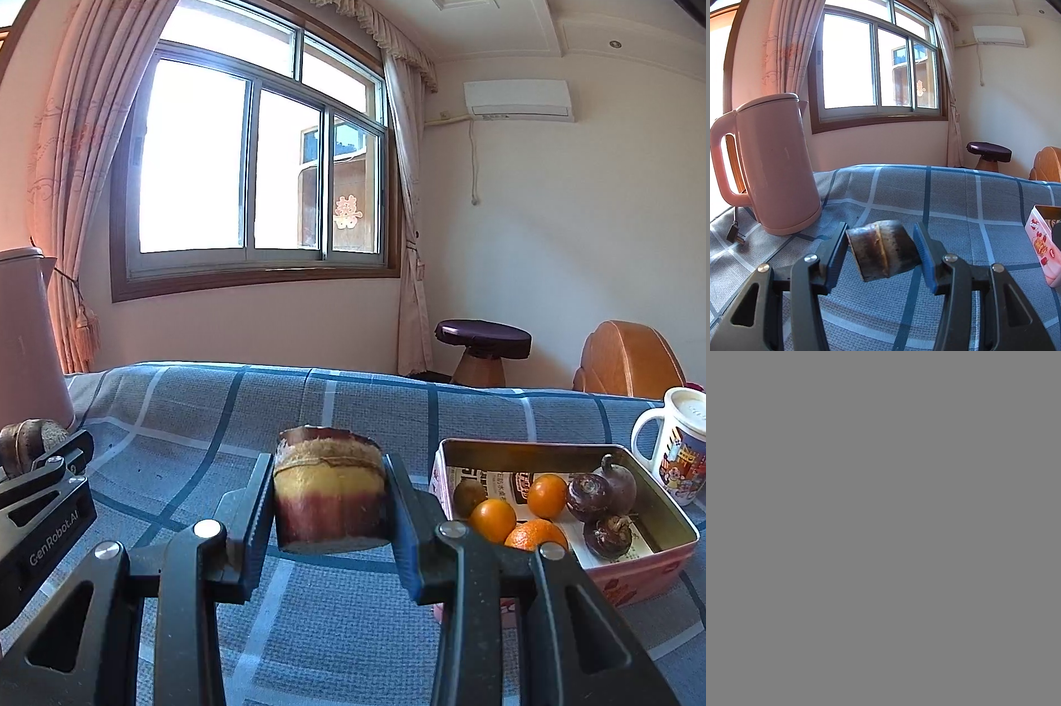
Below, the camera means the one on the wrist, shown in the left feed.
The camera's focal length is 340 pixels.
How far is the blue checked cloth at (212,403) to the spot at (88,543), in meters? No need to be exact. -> 0.20
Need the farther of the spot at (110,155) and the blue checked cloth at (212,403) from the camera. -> spot at (110,155)
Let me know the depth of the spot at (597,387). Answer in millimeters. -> 1266
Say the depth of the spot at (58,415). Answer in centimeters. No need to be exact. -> 28
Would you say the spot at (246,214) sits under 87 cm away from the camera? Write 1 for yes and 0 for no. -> 0
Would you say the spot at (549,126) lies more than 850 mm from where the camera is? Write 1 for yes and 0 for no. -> 1
